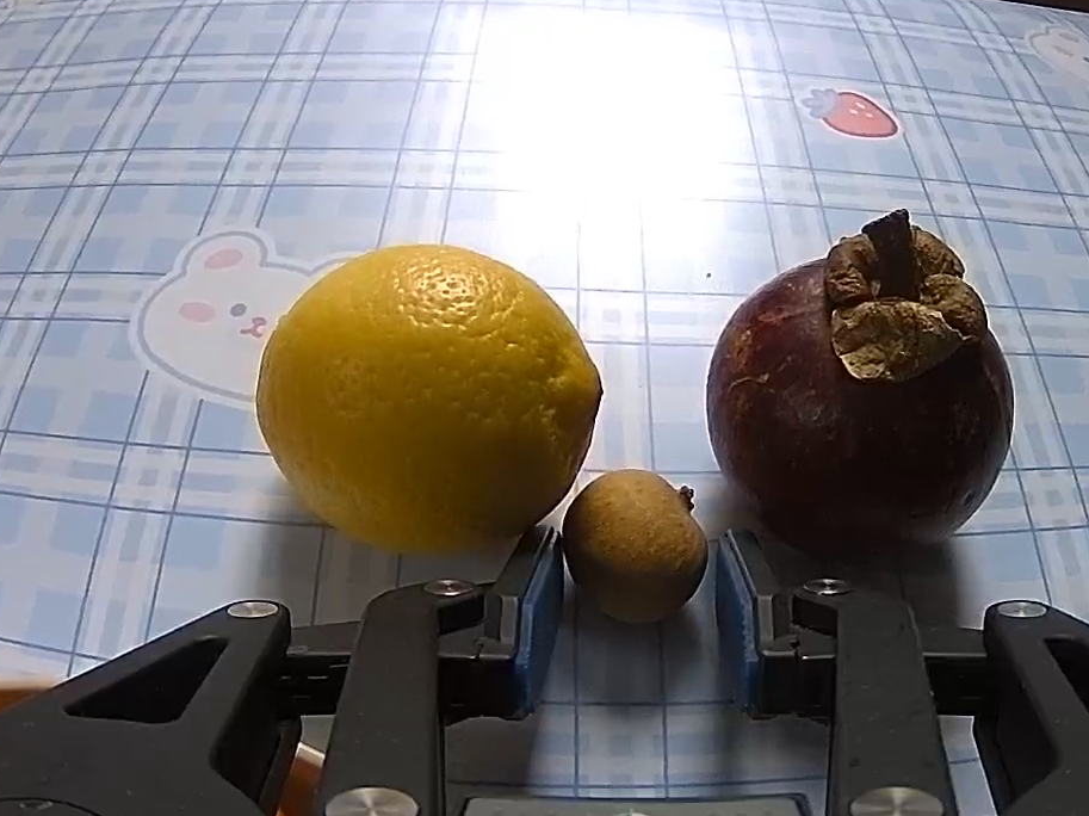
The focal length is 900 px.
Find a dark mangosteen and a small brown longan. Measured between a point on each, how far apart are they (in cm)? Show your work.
Dark mangosteen: pixel (855, 397), depth ≈ 14.3 cm
Small brown longan: pixel (633, 538), depth ≈ 13.9 cm
Gap in the image plane ≈ 4.2 cm
Depth gap = 14.3 - 13.9 = 0.4 cm
Distance = √(gap in the image plane² + depth gap²) = √(4.2² + 0.4²) = 4.2 cm
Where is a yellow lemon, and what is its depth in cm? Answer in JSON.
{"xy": [425, 397], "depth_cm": 13.2}
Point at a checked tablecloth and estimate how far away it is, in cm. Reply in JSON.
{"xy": [53, 270], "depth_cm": 20.2}
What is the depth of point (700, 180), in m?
0.244
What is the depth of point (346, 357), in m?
0.134
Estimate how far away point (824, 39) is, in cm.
30.0
